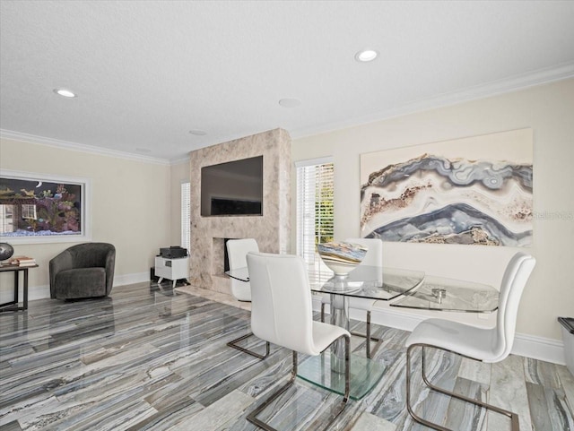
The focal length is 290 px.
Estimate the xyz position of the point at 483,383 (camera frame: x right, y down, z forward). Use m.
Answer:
(1.49, 1.28, 2.19)

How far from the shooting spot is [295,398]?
2014 millimetres

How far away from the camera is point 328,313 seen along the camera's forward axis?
3.79 metres

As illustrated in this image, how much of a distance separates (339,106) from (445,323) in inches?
96.8

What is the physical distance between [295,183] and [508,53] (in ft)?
8.88

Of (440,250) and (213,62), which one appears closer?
(213,62)

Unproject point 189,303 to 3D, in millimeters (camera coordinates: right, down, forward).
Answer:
(-1452, 1311, 4312)

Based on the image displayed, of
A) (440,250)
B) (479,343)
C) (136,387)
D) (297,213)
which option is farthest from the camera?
(297,213)

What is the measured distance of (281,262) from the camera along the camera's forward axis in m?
1.69

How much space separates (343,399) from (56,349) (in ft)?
8.96

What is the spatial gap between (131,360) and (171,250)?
307cm

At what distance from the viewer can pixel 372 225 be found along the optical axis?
3.53 meters

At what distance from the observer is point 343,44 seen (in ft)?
7.16

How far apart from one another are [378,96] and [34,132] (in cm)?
492

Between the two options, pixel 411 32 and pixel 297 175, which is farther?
pixel 297 175

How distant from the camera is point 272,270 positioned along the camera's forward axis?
1.75m

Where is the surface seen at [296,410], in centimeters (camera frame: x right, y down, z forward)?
(6, 127, 188)

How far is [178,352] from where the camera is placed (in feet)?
8.92

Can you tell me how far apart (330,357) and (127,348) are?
195 centimetres

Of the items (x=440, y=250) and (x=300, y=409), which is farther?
(x=440, y=250)

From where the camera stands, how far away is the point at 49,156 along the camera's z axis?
4.74 metres

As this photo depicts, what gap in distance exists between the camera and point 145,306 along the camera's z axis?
413 cm

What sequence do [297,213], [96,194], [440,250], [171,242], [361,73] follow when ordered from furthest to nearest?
[171,242], [96,194], [297,213], [440,250], [361,73]
